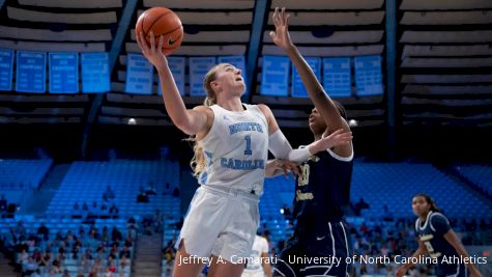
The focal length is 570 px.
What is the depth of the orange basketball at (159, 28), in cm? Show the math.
Edges: (144, 11), (179, 46)
Physical size ≈ 30.5 cm
Apparent size = √((179 - 144)² + (46 - 11)²) = 49 px
Distance from the camera = focal length · physical size / apparent size = 570 · 30.5 / 49 = 354.8 cm
